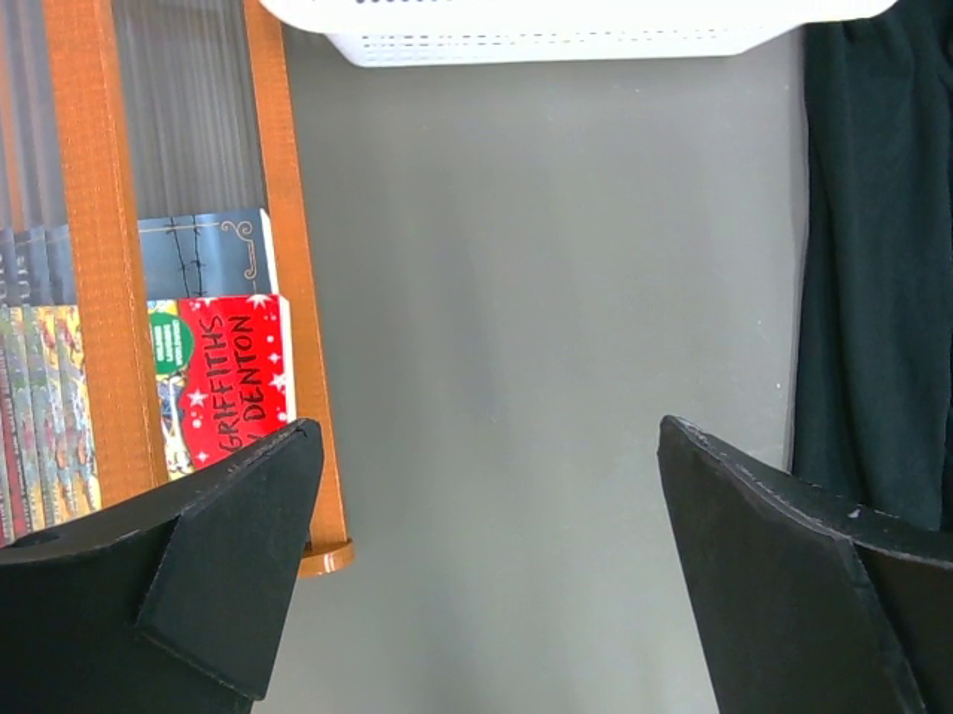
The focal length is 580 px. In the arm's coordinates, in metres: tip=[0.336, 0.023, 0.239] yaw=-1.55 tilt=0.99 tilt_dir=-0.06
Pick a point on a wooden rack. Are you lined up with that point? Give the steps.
Wooden rack: pixel (81, 30)
Going straight down, the gripper lands at: (451, 427)
Gap right in the picture: about -0.137 m
Gap up in the picture: about 0.139 m
Picture right, in the arm's axes = (cos(yaw), sin(yaw)) = (cos(-1.55), sin(-1.55)) = (0.021, -1.000)
Picture up, in the arm's axes = (-sin(yaw), cos(yaw)) = (1.000, 0.021)
Move = gap right * picture right + gap up * picture up = -0.137 * (0.021, -1.000) + 0.139 * (1.000, 0.021) = (0.136, 0.140) m
Target = tip + move = (0.336, 0.023) + (0.136, 0.140) = (0.472, 0.163) m
Length of the move = sqrt(0.136^2 + 0.140^2) = 0.195 m
Lined up (within 0.02 m)? 0.195 >= 0.02, so no
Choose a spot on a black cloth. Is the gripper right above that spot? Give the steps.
Black cloth: pixel (874, 360)
Going straight down, the gripper lands at: (451, 427)
Gap right in the picture: about 0.283 m
Gap up in the picture: about 0.043 m
Picture right, in the arm's axes = (cos(yaw), sin(yaw)) = (cos(-1.55), sin(-1.55)) = (0.021, -1.000)
Picture up, in the arm's axes = (-sin(yaw), cos(yaw)) = (1.000, 0.021)
Move = gap right * picture right + gap up * picture up = 0.283 * (0.021, -1.000) + 0.043 * (1.000, 0.021) = (0.049, -0.282) m
Target = tip + move = (0.336, 0.023) + (0.049, -0.282) = (0.385, -0.259) m
Length of the move = sqrt(0.049^2 + (-0.282)^2) = 0.286 m
Lined up (within 0.02 m)? 0.286 >= 0.02, so no
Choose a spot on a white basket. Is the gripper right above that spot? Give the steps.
White basket: pixel (378, 33)
Going straight down, the gripper lands at: (451, 427)
Gap right in the picture: about -0.041 m
Gap up in the picture: about 0.193 m
Picture right, in the arm's axes = (cos(yaw), sin(yaw)) = (cos(-1.55), sin(-1.55)) = (0.021, -1.000)
Picture up, in the arm's axes = (-sin(yaw), cos(yaw)) = (1.000, 0.021)
Move = gap right * picture right + gap up * picture up = -0.041 * (0.021, -1.000) + 0.193 * (1.000, 0.021) = (0.192, 0.045) m
Target = tip + move = (0.336, 0.023) + (0.192, 0.045) = (0.528, 0.068) m
Length of the move = sqrt(0.192^2 + 0.045^2) = 0.197 m
Lined up (within 0.02 m)? 0.197 >= 0.02, so no
